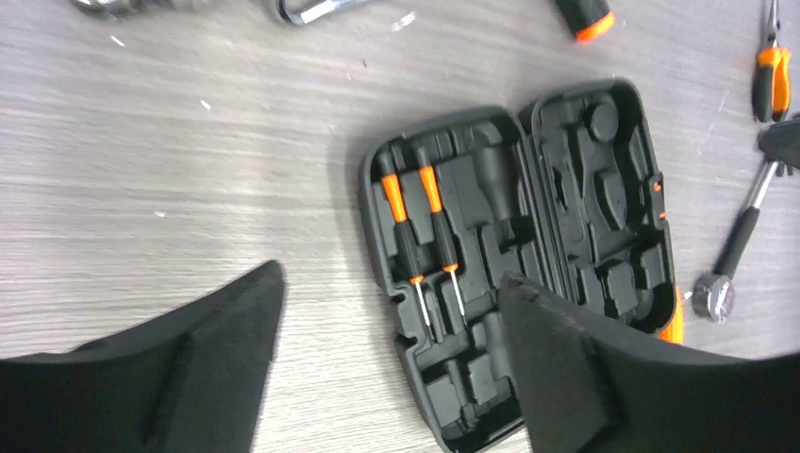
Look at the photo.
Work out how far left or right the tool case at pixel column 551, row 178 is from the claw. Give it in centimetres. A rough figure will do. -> 13 centimetres to the right
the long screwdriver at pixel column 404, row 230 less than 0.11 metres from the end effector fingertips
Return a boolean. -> False
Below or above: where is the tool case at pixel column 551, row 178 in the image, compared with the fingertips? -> Above
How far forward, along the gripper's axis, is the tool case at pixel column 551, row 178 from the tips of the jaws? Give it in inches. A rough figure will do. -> Around 7 inches
